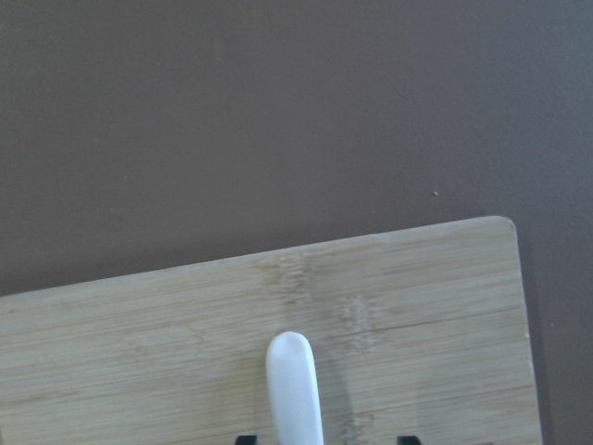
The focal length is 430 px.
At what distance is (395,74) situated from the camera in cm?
17.2

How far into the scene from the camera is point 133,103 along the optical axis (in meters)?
0.172

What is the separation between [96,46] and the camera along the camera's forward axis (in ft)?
0.560

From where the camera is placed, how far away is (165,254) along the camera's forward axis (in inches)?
6.95

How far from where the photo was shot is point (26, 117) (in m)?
0.173

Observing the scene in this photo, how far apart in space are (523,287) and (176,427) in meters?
0.142

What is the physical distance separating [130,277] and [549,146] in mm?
174

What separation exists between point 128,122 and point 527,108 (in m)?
0.161

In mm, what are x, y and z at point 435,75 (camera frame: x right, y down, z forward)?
(55, -60, 172)

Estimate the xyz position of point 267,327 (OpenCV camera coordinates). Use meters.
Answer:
(-0.011, 0.039, 0.162)

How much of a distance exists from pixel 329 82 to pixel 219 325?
104 mm

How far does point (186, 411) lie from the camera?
0.164 m

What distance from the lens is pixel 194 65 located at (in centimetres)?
17.1

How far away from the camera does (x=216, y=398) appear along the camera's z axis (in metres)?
0.164

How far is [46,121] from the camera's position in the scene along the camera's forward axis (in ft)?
0.567

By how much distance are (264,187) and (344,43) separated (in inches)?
2.58

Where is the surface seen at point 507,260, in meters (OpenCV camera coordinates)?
(0.079, 0.013, 0.163)

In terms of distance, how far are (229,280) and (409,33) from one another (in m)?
0.120
